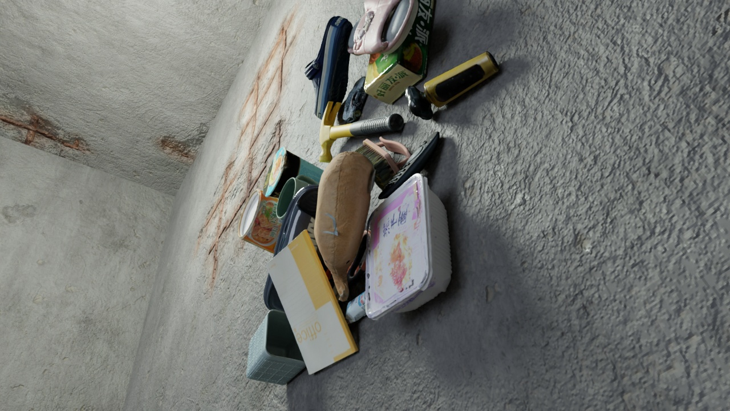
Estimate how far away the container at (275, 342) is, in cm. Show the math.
Edge pixels: (275, 310), (275, 384)
Physical span parallel to the image plane ≈ 13.2 cm
Span in the image = 384 − 310 = 74 px
Focal length ≈ 520 px
Distance from the camera = focal length × physical span / span in the image = 520 × 13.2 / 74 = 92.8 cm
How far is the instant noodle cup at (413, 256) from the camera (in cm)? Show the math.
Edge pixels: (412, 176), (412, 310)
Physical span parallel to the image plane ≈ 17.9 cm
Span in the image = 310 − 176 = 134 px
Distance from the camera = focal length × physical span / span in the image = 520 × 17.9 / 134 = 69.5 cm
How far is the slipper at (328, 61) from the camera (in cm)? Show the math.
Edge pixels: (331, 17), (322, 117)
Physical span parallel to the image plane ≈ 21.7 cm
Span in the image = √((331 − 322)² + (117 − 17)²) = 100 px
Distance from the camera = focal length × physical span / span in the image = 520 × 21.7 / 100 = 112.8 cm
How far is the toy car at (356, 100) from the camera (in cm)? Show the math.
Edge pixels: (363, 76), (348, 123)
Physical span parallel to the image plane ≈ 10.4 cm
Span in the image = √((363 − 348)² + (123 − 76)²) = 49 px
Distance from the camera = focal length × physical span / span in the image = 520 × 10.4 / 49 = 110.4 cm
